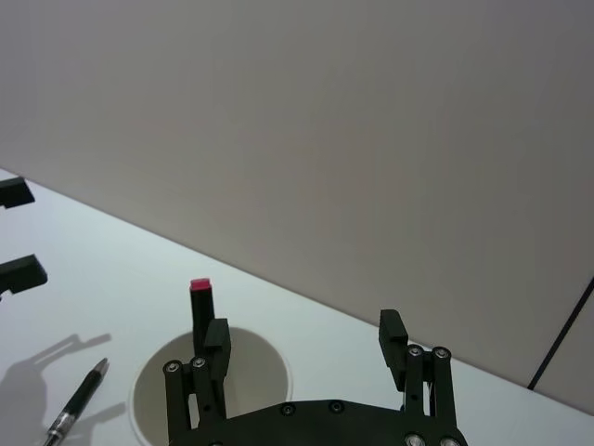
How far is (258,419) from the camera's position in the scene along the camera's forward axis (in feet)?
0.364

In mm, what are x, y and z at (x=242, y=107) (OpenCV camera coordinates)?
(-51, -115, 363)

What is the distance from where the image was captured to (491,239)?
29.9cm

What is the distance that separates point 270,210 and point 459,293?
20.8 centimetres

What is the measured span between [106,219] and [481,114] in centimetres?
51.5

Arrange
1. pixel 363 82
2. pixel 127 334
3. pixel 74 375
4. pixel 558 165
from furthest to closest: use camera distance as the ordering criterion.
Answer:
pixel 127 334
pixel 74 375
pixel 363 82
pixel 558 165

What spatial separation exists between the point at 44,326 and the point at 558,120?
0.491 meters

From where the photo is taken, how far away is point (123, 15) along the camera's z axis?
0.386 m

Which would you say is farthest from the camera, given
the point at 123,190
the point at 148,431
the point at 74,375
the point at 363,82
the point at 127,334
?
the point at 123,190

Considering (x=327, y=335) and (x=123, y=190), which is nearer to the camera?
(x=327, y=335)

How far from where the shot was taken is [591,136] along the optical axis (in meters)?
0.237

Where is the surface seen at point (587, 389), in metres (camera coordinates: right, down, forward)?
(0.255, 0.145, 0.315)

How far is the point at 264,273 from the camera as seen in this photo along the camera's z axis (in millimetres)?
454

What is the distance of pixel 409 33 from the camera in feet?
0.863

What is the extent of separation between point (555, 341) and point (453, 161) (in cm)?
18.1

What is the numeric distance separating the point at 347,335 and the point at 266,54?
0.955ft

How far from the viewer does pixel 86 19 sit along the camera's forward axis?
0.416m

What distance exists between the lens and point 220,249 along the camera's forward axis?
47.6 cm

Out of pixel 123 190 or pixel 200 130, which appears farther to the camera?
pixel 123 190

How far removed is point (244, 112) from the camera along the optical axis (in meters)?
0.365

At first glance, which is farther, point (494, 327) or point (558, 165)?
point (494, 327)

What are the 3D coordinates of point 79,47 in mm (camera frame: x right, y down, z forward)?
(-263, -215, 443)

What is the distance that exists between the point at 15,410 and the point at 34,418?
0.020 m
